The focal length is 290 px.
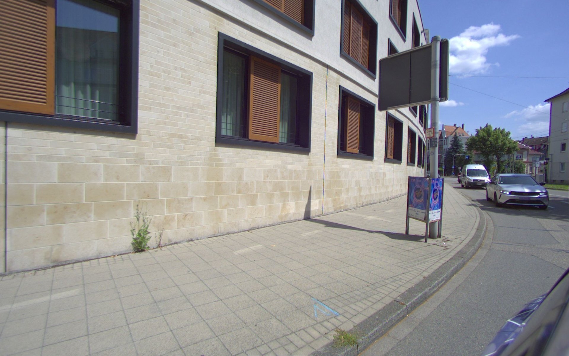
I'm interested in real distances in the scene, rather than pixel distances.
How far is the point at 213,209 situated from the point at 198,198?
0.40m

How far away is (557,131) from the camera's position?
47519mm

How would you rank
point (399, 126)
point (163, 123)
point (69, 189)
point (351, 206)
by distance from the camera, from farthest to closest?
point (399, 126)
point (351, 206)
point (163, 123)
point (69, 189)

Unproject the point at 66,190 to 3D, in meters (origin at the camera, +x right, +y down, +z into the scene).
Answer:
(-2.93, 0.21, 4.02)

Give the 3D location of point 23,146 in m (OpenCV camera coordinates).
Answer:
(-3.25, -0.34, 3.71)

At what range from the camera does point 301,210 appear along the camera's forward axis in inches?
304

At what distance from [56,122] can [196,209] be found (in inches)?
97.2

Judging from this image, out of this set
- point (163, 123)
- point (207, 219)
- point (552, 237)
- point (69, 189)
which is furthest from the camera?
point (552, 237)

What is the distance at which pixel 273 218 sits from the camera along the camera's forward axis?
692cm

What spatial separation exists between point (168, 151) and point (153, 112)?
67cm

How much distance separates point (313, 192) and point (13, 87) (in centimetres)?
633

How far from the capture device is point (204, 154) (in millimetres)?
5544

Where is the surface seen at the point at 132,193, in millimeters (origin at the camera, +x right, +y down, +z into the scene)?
(-2344, 289, 4642)

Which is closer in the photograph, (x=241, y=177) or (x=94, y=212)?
(x=94, y=212)

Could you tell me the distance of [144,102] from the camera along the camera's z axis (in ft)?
15.4

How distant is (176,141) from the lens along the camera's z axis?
16.8ft

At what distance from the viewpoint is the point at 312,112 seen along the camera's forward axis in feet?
25.7

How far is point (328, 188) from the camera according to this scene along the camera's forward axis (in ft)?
28.5

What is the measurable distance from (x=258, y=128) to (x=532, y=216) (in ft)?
31.8

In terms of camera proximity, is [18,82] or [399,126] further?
[399,126]

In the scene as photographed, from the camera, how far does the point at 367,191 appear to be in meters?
11.0

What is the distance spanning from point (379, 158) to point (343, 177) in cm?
326

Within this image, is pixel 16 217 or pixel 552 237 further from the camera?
pixel 552 237
